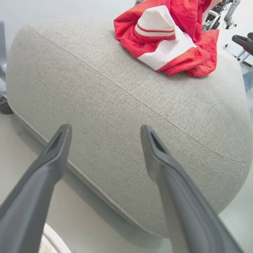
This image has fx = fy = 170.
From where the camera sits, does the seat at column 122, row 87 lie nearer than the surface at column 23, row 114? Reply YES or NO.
YES.
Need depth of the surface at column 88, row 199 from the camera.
About 47.5 centimeters.
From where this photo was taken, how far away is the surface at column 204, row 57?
About 33.0 centimeters.
